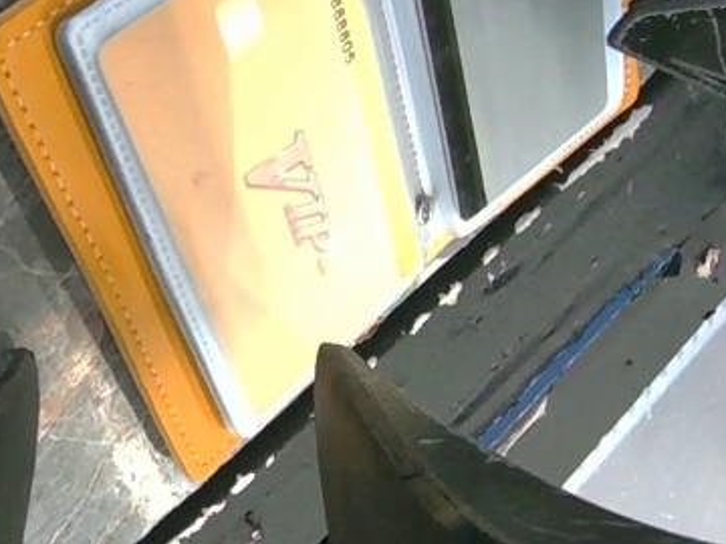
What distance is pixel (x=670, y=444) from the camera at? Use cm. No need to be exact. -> 38 centimetres.
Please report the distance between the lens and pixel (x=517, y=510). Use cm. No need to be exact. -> 9 centimetres.
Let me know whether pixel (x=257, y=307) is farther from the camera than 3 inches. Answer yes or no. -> Yes.
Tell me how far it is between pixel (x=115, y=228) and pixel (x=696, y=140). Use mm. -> 228 millimetres.
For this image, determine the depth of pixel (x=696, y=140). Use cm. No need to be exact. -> 31 centimetres.
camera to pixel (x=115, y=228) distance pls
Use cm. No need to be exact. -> 14 centimetres.
